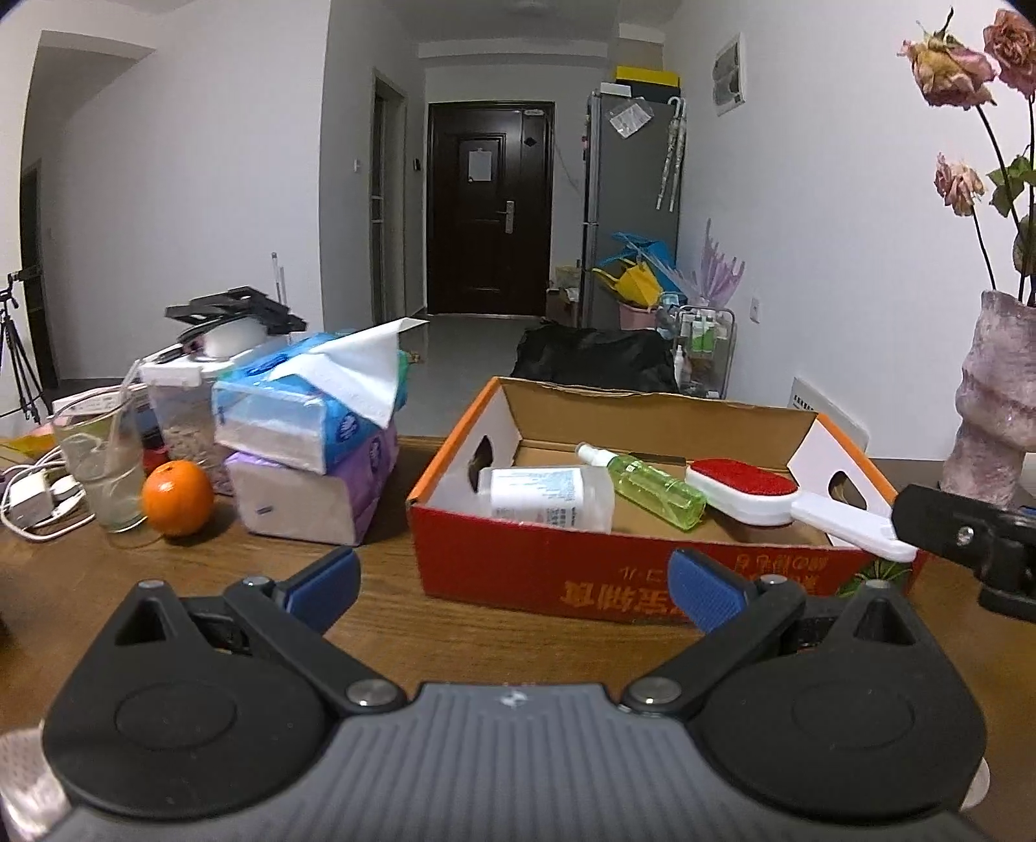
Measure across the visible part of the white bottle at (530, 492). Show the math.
Actual span ≈ 8.4 cm
Endpoints: (478, 488), (614, 501)
Apparent span = √((614 - 478)² + (501 - 488)²) = 137 px
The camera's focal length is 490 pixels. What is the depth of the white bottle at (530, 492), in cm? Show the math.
Distance from the camera = focal length × actual span / apparent span = 490 × 8.4 / 137 = 30.0 cm
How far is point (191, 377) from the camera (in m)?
0.315
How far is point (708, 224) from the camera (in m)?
2.085
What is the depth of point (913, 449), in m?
0.752
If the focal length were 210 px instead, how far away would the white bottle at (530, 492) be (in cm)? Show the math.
Distance from the camera = focal length × actual span / apparent span = 210 × 8.4 / 137 = 12.9 cm
